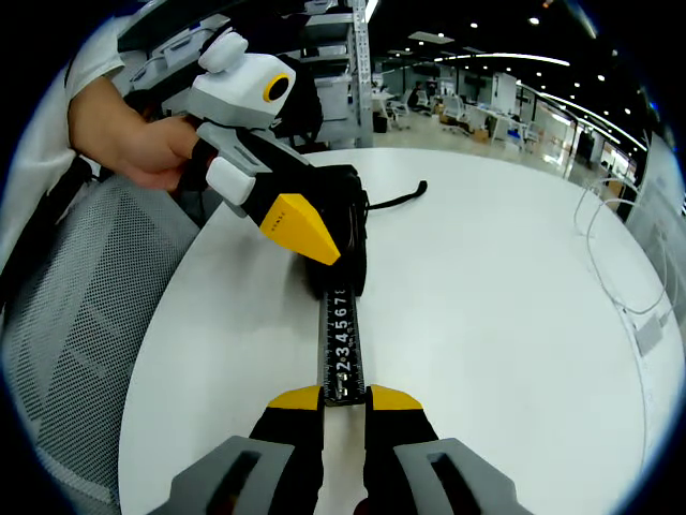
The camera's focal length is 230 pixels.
[request] So how far away from us is the tape measure seen at (341, 353) in this picture?
1: 29 mm
2: 60 mm
3: 260 mm
4: 125 mm
[reply] 4
[request] Does the tape measure seen at (341, 353) fit in 40 mm of space side to side?
1: Yes
2: No
[reply] 1
